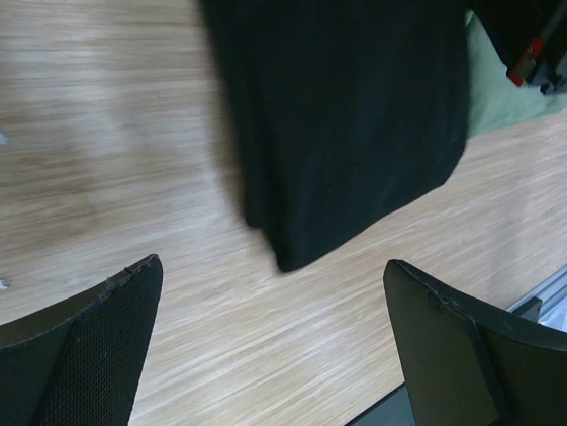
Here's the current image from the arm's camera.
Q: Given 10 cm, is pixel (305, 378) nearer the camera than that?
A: No.
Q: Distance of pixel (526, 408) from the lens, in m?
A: 0.066 m.
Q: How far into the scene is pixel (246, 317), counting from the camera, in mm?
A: 229 mm.
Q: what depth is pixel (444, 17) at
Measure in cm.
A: 22.5 cm.
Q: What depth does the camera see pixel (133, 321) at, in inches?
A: 4.7 in.
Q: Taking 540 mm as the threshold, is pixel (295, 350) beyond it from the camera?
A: No.
